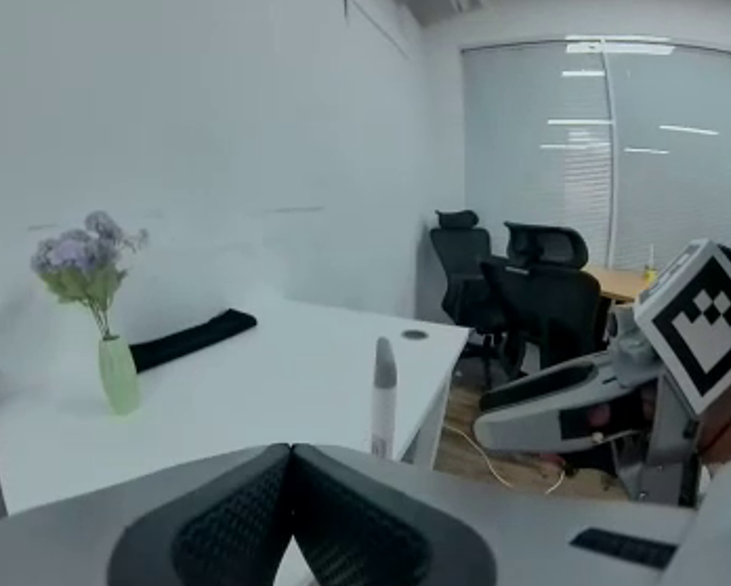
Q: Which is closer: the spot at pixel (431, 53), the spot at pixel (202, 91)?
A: The spot at pixel (202, 91)
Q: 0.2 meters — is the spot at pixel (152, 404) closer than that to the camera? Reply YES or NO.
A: NO
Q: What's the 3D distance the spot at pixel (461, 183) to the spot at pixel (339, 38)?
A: ~1.48 meters
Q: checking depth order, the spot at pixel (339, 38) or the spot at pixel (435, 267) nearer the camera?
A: The spot at pixel (339, 38)
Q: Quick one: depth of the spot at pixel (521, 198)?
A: ~2.25 meters
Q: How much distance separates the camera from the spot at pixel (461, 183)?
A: ~2.37 meters
